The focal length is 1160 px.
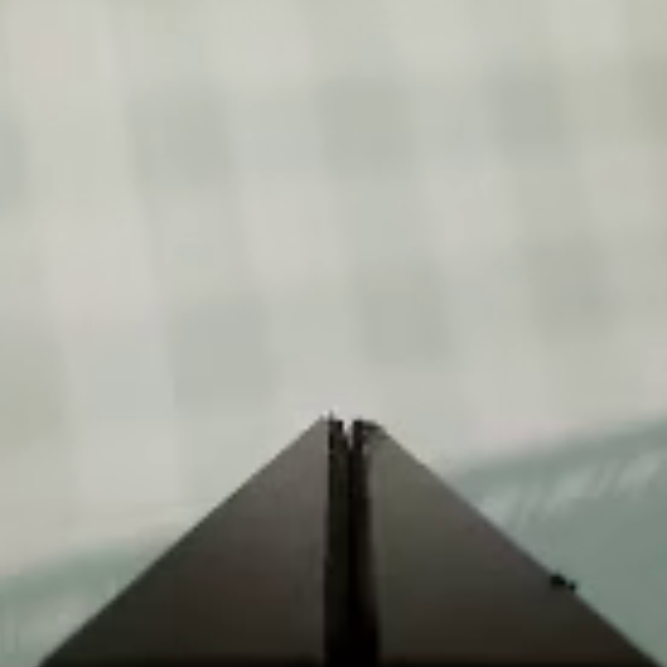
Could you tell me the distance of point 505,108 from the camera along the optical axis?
19.96 inches

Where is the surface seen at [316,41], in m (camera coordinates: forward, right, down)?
(0.481, -0.007, -0.122)

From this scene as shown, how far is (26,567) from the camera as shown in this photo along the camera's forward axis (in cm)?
41.4

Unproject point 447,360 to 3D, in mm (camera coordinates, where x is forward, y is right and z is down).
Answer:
(478, 47, 11)

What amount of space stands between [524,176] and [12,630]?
27.6cm

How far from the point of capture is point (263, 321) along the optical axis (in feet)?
1.496

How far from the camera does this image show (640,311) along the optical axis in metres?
0.511

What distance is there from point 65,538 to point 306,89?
0.202 meters

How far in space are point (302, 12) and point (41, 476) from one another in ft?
0.705

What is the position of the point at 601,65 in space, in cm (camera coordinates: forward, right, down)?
(52.7, 12.4, -12.4)

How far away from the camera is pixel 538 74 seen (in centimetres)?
51.5

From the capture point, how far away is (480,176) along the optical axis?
49.7 centimetres

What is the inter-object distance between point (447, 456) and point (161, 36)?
203mm

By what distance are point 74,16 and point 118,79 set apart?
2.9 cm

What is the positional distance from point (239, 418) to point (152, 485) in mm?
41

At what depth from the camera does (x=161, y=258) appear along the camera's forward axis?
17.60 inches

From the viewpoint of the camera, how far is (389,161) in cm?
48.4

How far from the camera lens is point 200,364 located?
0.446 metres
